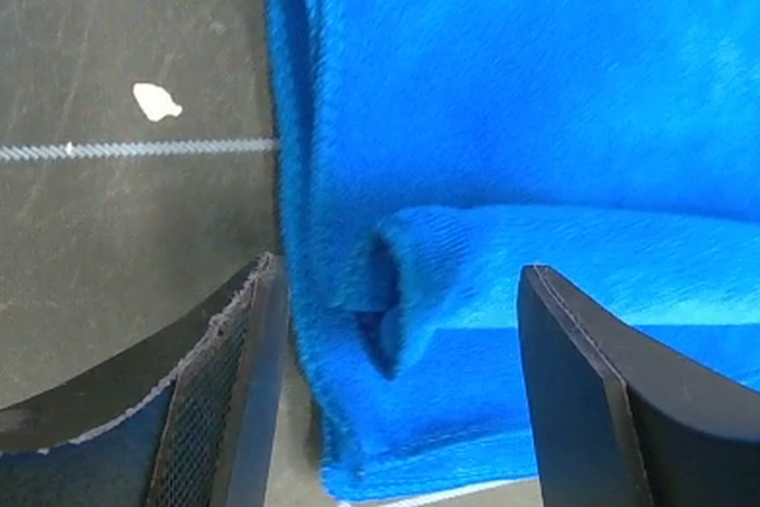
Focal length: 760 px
How far do I need to slide sideways to line up with the blue cloth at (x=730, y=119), in cm?

11.1 cm right or so.

What distance separates the blue cloth from the camera, in cm?

26.0 cm, roughly.

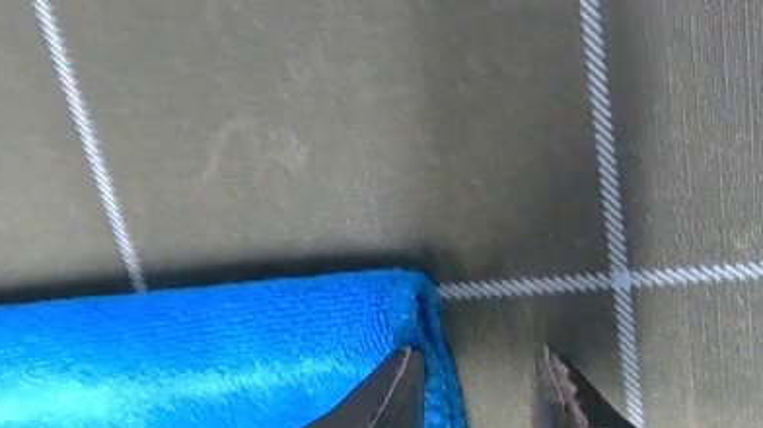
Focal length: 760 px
How far do I need to slide sideways to line up with the blue cloth at (x=164, y=388), in cm?

6.8 cm left or so.

What distance separates the blue cloth at (x=164, y=388) from the camera, in cm?

16.6 cm, roughly.

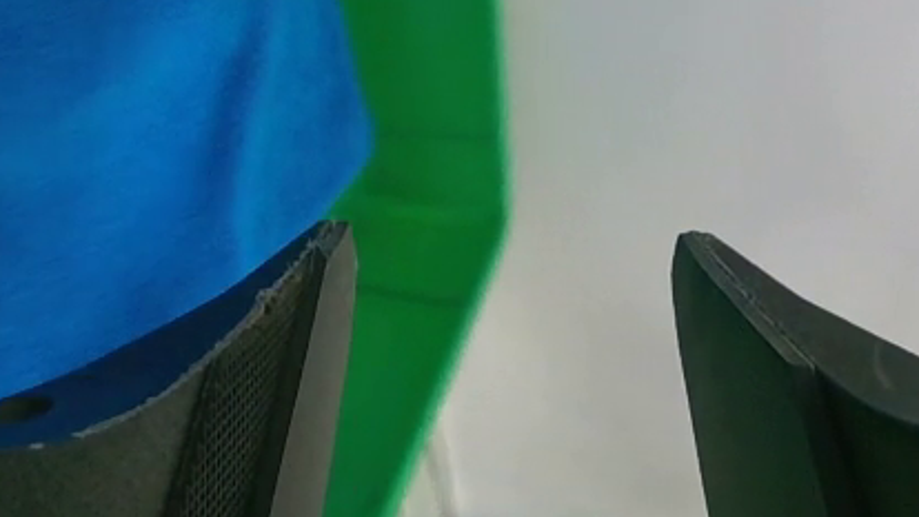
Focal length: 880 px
How far do I need to slide sideways to line up with the blue cloth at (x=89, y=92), in cm?

8.4 cm left or so.

What distance separates the blue cloth from the camera, in cm?

17.2 cm, roughly.

